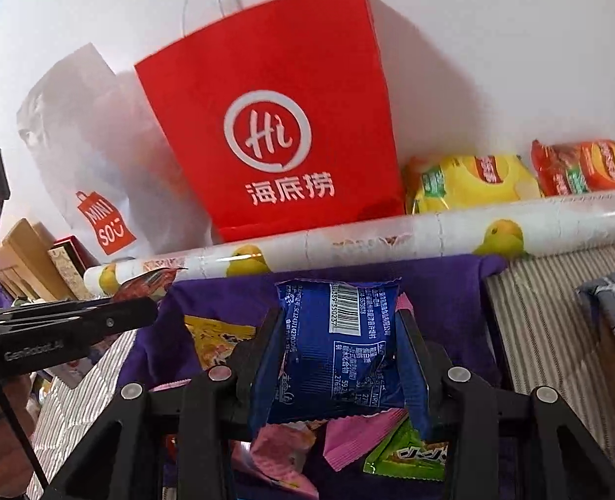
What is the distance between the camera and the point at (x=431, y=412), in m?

Looks like 0.062 m.

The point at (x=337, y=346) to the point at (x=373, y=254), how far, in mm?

roughly 173 mm

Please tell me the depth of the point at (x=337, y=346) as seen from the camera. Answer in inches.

Approximately 4.2 in.

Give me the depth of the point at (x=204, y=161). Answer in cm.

Its depth is about 29.8 cm.

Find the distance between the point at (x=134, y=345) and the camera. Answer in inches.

Roughly 10.8 in from the viewpoint.

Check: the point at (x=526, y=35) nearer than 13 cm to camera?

No.

